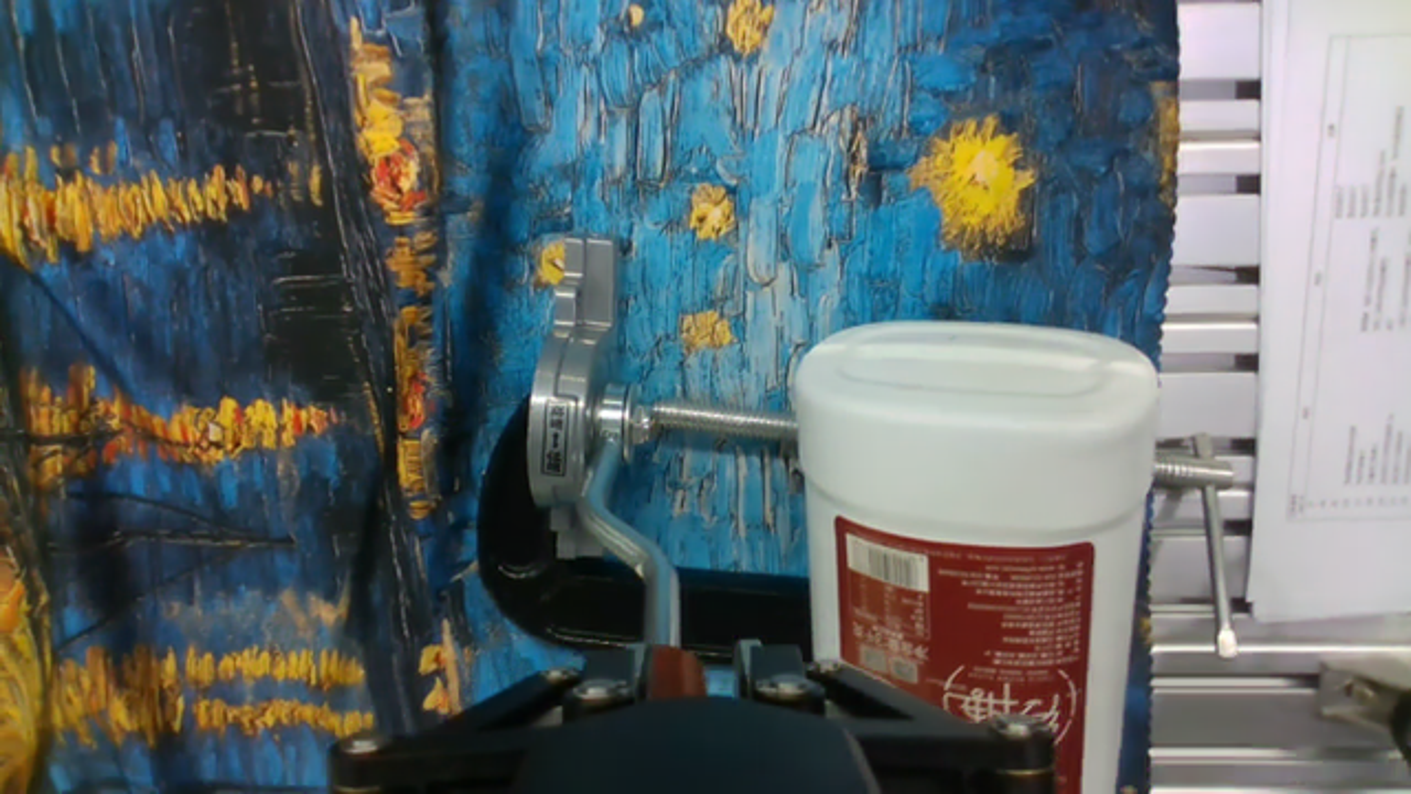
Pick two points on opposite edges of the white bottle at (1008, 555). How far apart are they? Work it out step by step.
Real size ≈ 11.8 cm
Edges: (809, 532), (1136, 570)
Apparent size = sqrt((1136 - 809)^2 + (570 - 532)^2) = 329 px
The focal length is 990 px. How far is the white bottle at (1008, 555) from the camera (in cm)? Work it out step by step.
Distance from the camera = focal length * real size / apparent size = 990 * 11.8 / 329 = 35.5 cm
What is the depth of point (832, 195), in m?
0.44
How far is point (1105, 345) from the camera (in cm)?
37.1
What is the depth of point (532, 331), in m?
0.47
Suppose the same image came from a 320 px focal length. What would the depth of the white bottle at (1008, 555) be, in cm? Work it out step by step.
Distance from the camera = focal length * real size / apparent size = 320 * 11.8 / 329 = 11.5 cm
